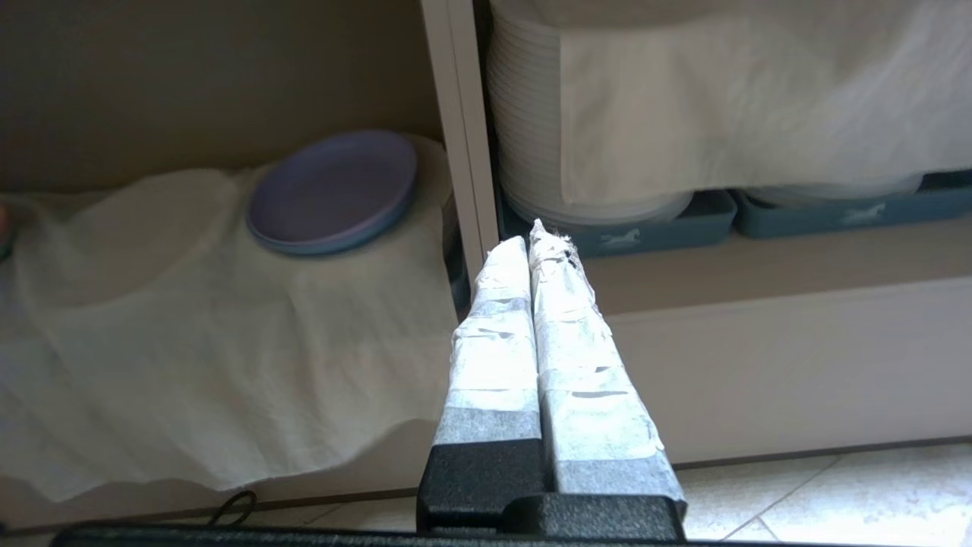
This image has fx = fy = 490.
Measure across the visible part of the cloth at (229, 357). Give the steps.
Physical size ≈ 39.3 cm
Edge pixels: (201, 169), (248, 482)
Size in the image = √((248 - 201)² + (482 - 169)²) = 317 px
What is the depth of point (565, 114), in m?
0.43
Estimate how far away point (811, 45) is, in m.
0.41
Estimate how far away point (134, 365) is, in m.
0.50
